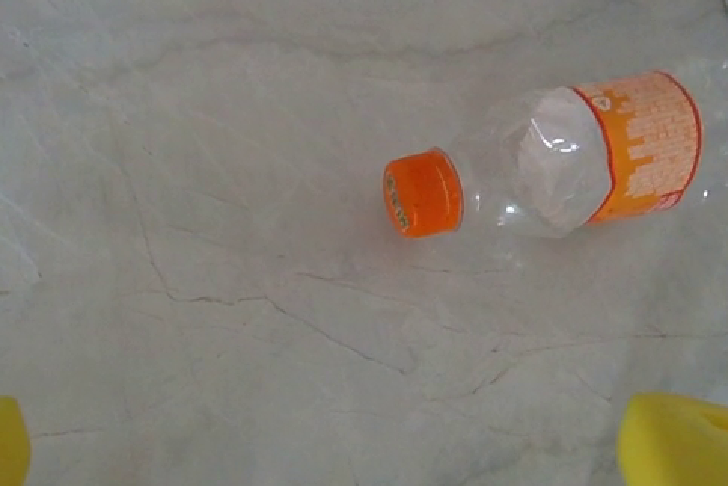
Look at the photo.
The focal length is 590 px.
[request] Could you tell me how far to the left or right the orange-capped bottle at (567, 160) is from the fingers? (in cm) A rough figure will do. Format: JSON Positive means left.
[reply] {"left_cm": -9}
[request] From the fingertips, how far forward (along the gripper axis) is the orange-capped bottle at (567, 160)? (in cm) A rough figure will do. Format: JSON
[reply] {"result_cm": 13}
